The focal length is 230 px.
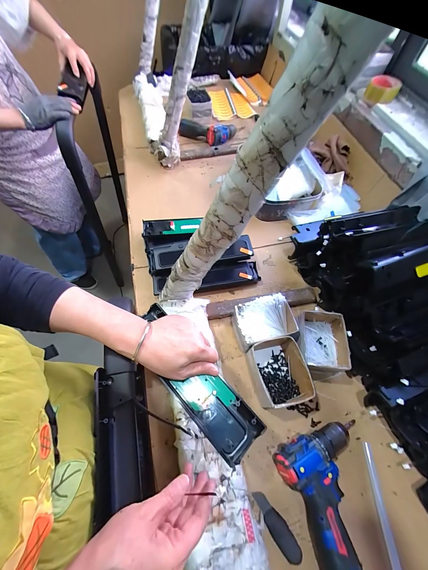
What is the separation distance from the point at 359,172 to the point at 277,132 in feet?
2.26

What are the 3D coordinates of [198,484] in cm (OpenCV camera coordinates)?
(-1.9, 24.6, 28.5)

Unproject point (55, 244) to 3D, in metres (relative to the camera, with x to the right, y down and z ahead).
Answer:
(-0.843, -0.217, 1.229)

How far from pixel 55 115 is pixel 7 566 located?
3.074 feet

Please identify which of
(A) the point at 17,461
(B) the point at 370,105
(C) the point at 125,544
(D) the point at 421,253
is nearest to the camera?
(A) the point at 17,461

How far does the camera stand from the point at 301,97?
0.20 metres

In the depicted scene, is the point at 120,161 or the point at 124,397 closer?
the point at 124,397

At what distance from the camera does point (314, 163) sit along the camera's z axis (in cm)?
74.2

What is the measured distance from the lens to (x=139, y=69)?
1.13 m

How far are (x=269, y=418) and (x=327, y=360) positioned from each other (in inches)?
6.58

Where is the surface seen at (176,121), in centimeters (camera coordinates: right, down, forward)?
(-11.8, -51.9, 73.5)

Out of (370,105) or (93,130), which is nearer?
(370,105)

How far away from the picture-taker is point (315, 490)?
0.38 meters

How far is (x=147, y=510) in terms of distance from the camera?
22.8 centimetres

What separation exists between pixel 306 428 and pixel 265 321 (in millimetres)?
224

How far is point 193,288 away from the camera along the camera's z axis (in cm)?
47.3

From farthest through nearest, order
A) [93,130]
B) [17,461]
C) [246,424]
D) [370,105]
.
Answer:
1. [93,130]
2. [370,105]
3. [246,424]
4. [17,461]

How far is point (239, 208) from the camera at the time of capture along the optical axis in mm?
295

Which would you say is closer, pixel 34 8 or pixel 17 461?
pixel 17 461

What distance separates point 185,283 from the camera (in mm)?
451

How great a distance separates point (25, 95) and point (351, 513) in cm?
142.8

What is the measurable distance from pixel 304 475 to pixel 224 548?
0.16 metres

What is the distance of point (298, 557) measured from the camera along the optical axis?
1.190 ft
